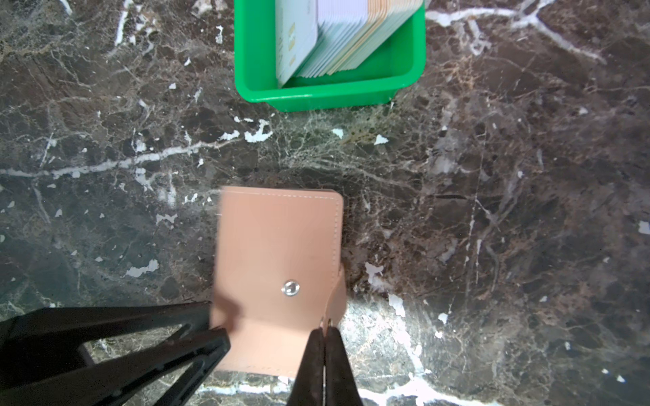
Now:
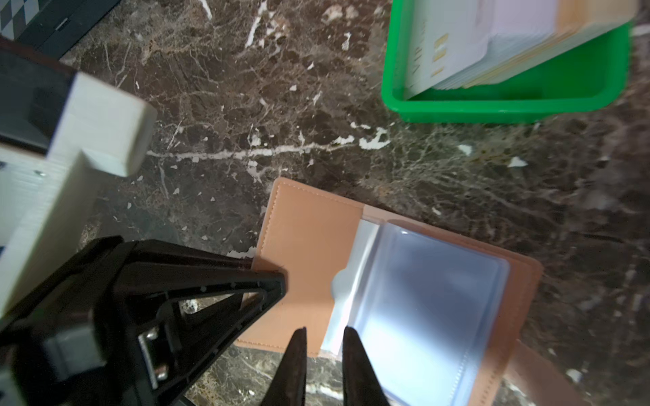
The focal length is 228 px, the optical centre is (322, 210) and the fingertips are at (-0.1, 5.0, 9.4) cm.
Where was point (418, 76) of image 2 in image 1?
[282, 66]
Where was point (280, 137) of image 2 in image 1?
[165, 139]
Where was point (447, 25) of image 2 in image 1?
[293, 14]
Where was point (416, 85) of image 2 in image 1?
[282, 74]
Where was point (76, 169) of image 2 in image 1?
out of view
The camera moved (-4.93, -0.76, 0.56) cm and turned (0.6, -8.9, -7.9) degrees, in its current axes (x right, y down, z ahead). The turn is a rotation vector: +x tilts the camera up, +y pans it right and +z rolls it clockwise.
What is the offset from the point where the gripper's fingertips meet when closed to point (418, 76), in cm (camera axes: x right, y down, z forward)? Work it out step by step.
Match in image 1: (282, 66)
Lens distortion: small
Without the rotation = (282, 66) rotated by (-0.6, 8.9, 7.9) degrees = (337, 69)
Disparity in x = 337 − 418 = -81 px
Pixels from centre = 337 − 322 = 15 px
Depth = (focal length × move right − pixels from centre × move ahead) ÷ disparity = (228 × (-4.93) − 15 × 0.56) ÷ (-81) = (-1124.04 − 8.4) ÷ (-81) = -1132.44 ÷ (-81) = 14.0 cm
Right of the camera ≈ 5.9 cm
Down from the camera ≈ -7.7 cm
From the fingertips = (right, down, depth) − fingertips = (5.9, -7.7, 14.0) − (-0.1, 5.0, 9.4) = (6.0, -12.7, 4.6) cm
Would the fingertips close on that exact spot? no
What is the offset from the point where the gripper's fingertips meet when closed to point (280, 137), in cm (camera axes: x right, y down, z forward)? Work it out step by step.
Match in image 1: (165, 139)
Lens distortion: small
Without the rotation = (165, 139) rotated by (-0.6, 8.9, 7.9) degrees = (223, 131)
Disparity in x = 223 − 280 = -57 px
Pixels from centre = 223 − 322 = -99 px
Depth = (focal length × move right − pixels from centre × move ahead) ÷ disparity = (228 × (-4.93) − (-99) × 0.56) ÷ (-57) = (-1124.04 − (-55.44)) ÷ (-57) = -1068.6 ÷ (-57) = 18.7 cm
Right of the camera ≈ -3.5 cm
Down from the camera ≈ -5.6 cm
From the fingertips = (right, down, depth) − fingertips = (-3.5, -5.6, 18.7) − (-0.1, 5.0, 9.4) = (-3.4, -10.6, 9.3) cm
Would the fingertips close on that exact spot? no
